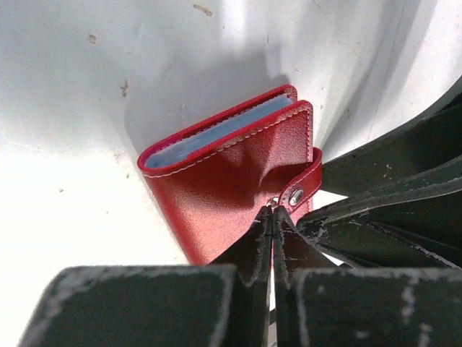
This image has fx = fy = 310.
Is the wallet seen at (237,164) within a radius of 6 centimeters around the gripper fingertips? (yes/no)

yes

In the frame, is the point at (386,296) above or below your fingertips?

below

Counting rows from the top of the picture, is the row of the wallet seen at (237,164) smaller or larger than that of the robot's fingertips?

smaller

